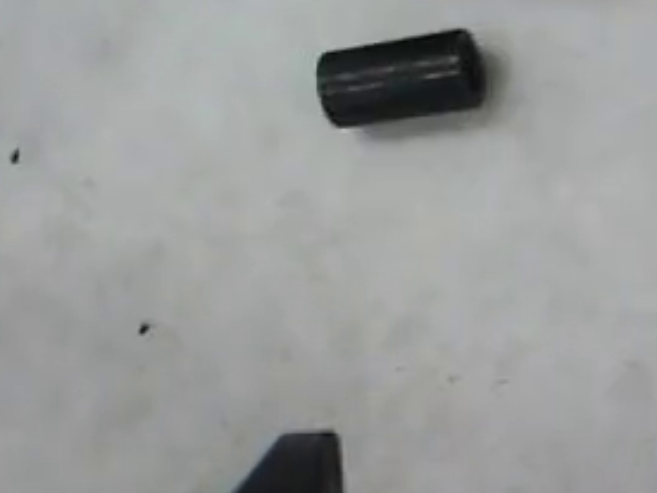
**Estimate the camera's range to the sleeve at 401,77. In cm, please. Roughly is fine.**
Its depth is about 25 centimeters.

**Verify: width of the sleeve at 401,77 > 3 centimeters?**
Nope.

